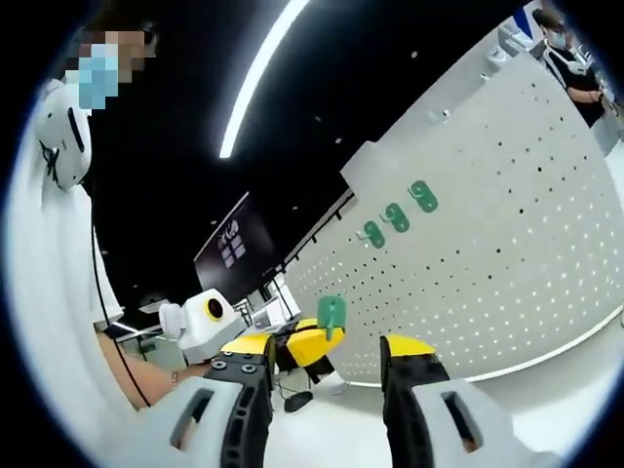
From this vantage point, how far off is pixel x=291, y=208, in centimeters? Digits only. 367.5
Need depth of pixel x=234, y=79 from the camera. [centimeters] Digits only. 141.2
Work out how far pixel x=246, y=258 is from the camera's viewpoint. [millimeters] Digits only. 804
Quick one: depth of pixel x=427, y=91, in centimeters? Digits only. 195.2
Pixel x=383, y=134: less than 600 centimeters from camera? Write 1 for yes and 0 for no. 1
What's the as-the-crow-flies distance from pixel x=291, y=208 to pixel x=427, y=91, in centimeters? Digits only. 296.8
